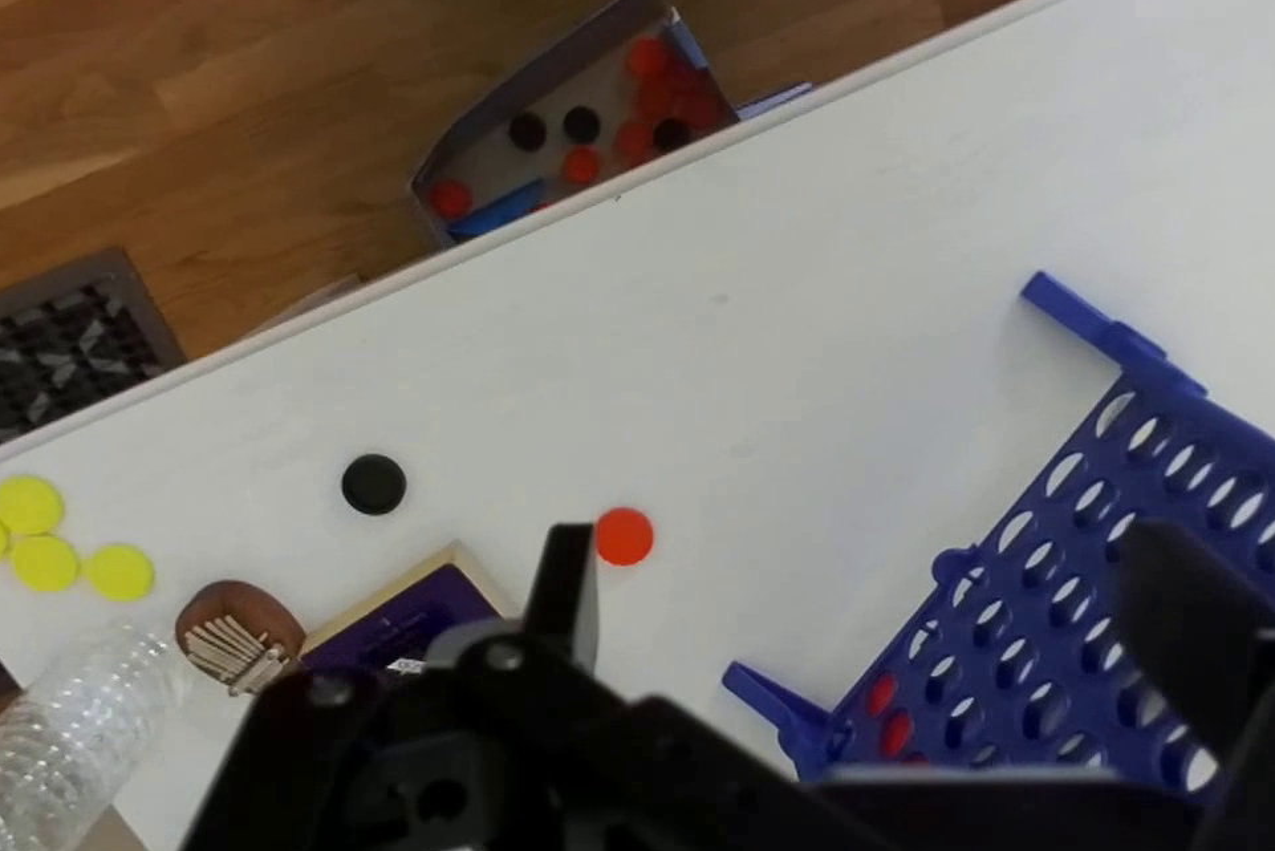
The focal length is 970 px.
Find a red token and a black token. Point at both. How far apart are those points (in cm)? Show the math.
Red token: at (624, 526), depth ≈ 51.6 cm
Black token: at (376, 482), depth ≈ 50.1 cm
Offset across the image ≈ 12.9 cm
Depth offset = 51.6 - 50.1 = 1.5 cm
Straight-line distance = sqrt(offset across the image^2 + depth offset^2) = sqrt(12.9^2 + 1.5^2) = 13.0 cm
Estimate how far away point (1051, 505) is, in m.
0.435
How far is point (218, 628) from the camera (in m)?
0.506
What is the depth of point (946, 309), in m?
0.481
